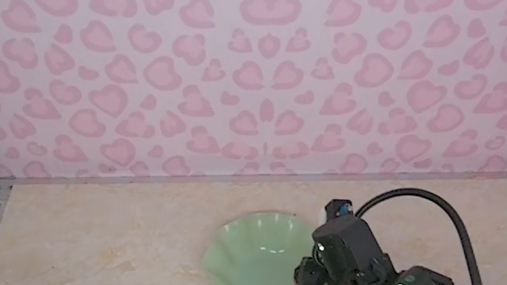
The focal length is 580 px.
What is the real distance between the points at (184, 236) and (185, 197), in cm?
10.3
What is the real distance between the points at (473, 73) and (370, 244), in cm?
58.4
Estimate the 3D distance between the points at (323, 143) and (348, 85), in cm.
14.3
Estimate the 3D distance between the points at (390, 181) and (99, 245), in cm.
61.7
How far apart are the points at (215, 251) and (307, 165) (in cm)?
32.2
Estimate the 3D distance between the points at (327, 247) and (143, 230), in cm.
56.4
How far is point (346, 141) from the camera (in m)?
1.20
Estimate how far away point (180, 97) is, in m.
1.12
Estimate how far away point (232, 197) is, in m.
1.21
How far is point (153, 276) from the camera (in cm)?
108.4
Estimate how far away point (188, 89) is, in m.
1.10
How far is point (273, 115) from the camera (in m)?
1.15
